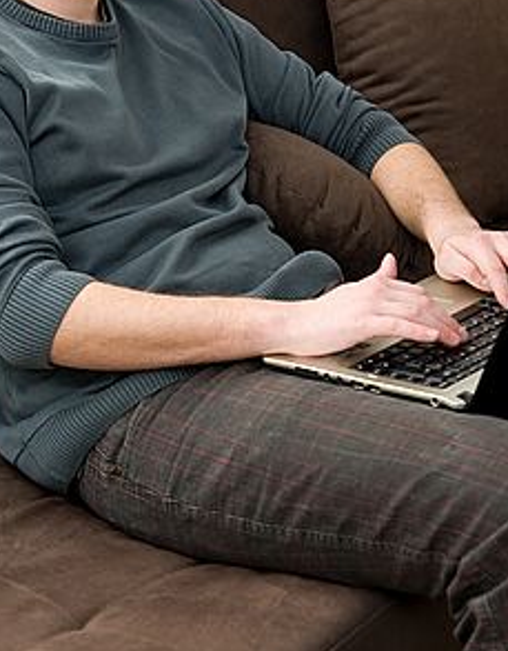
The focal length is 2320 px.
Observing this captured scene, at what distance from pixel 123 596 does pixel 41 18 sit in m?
0.59

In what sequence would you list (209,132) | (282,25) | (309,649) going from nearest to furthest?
1. (309,649)
2. (209,132)
3. (282,25)

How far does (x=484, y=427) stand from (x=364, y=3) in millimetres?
986

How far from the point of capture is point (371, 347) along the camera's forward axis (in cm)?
220

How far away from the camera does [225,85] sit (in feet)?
8.02

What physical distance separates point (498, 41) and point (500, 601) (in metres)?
1.19

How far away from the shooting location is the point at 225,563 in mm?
2077

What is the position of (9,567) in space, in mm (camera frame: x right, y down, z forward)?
(-212, 210, 2032)

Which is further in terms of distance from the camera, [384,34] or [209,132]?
[384,34]

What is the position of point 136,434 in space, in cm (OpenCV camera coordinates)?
(-11, 10, 209)

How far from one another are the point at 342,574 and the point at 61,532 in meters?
0.26

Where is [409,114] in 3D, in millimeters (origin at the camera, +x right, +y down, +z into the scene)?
(192, -261, 2871)

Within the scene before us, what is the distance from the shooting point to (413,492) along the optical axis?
1.97 metres

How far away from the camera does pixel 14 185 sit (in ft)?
6.88

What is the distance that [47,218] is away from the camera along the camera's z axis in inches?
84.6

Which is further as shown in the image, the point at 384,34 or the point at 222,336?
the point at 384,34

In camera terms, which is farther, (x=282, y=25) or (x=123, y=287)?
(x=282, y=25)

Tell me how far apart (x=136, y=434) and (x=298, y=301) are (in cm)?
24

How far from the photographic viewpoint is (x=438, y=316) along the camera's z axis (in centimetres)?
215

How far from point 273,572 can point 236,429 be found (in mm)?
130

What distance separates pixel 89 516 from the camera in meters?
2.15

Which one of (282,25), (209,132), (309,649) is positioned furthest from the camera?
(282,25)

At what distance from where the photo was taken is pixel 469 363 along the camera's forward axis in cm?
218
